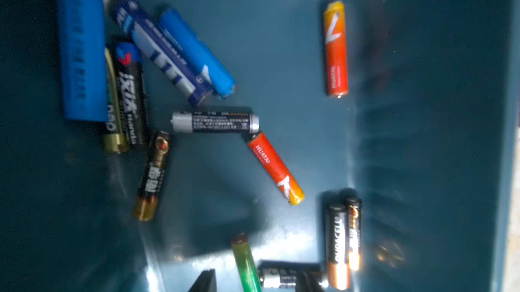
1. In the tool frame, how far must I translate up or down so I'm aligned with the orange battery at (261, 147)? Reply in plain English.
For the arm to point straight at the orange battery at (261, 147), its up/down shift in the gripper's own frame is 0.047 m up.
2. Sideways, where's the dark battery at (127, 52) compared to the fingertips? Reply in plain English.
Seen from the wrist camera, the dark battery at (127, 52) is offset from the fingertips by 0.060 m to the left.
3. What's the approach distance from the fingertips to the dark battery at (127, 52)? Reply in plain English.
Ignoring sideways offset, the dark battery at (127, 52) is ahead of the fingertips along the gripper's pointing direction by 0.040 m.
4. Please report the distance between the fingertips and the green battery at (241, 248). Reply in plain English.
The Euclidean distance from the gripper fingertips to the green battery at (241, 248) is 0.023 m.
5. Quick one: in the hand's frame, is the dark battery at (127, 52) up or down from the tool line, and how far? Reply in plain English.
In gripper coordinates, the vertical correction needed to align with the dark battery at (127, 52) is 0.090 m up.
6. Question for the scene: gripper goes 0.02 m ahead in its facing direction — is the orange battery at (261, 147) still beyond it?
yep
